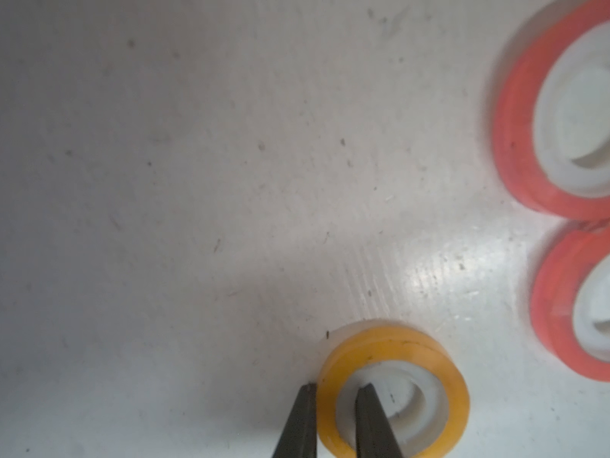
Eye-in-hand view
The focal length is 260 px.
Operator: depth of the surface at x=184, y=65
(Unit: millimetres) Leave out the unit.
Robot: 74
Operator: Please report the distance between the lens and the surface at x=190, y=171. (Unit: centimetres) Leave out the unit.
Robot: 8.0
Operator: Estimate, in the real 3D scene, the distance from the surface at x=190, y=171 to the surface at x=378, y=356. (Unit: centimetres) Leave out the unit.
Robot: 7.9
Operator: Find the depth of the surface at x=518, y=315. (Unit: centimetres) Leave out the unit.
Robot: 8.1
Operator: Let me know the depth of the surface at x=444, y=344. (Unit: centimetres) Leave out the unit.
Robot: 8.5
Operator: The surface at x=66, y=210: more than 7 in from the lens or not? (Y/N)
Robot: N
